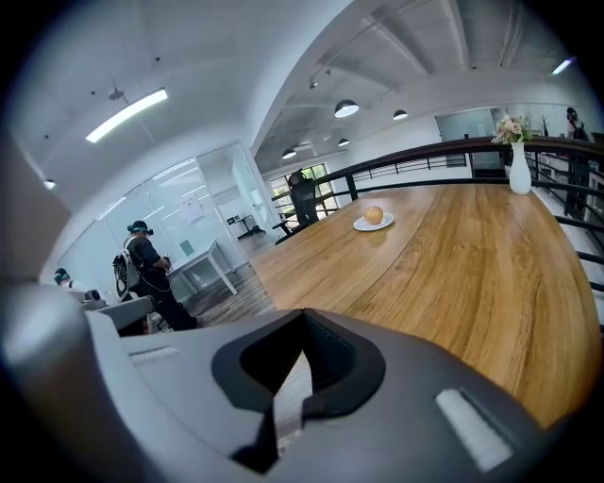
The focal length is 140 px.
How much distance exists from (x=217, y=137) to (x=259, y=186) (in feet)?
4.435

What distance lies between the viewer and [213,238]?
2.484 meters

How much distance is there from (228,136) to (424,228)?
3429 mm

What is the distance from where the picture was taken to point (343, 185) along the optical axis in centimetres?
741.6

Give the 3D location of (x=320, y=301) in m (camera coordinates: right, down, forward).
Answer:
(0.037, 0.135, 0.296)

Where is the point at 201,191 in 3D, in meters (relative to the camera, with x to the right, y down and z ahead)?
(-1.935, -0.908, 2.291)

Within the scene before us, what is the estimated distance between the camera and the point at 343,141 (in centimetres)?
569.7

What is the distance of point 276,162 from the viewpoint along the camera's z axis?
219.61 inches

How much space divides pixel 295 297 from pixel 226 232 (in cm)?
272.8

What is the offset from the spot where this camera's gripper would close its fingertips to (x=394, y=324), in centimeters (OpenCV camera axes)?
(15.1, 8.3, 7.8)

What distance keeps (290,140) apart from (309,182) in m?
5.538

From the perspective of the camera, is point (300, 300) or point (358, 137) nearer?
point (300, 300)

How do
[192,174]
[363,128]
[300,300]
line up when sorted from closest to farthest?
[300,300], [192,174], [363,128]

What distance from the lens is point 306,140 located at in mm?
5215

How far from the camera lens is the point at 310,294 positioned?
328mm

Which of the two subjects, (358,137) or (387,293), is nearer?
(387,293)

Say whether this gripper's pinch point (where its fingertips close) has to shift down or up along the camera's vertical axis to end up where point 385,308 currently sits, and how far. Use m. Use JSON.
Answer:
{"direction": "down", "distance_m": 0.069}

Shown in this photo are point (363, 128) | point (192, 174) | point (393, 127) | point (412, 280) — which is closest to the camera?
point (412, 280)

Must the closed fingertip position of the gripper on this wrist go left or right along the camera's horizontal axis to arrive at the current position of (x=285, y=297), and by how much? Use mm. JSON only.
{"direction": "left", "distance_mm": 40}

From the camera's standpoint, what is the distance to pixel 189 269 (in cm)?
237.5

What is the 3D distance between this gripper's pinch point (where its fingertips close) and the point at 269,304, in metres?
1.652

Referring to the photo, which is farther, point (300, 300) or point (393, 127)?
point (393, 127)

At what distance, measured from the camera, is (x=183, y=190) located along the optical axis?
2122 millimetres

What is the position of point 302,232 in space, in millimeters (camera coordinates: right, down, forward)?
(-5, -38, 758)

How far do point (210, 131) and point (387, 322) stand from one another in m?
3.598

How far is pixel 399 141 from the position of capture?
4.415 m

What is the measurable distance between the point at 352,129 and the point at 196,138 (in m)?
6.414
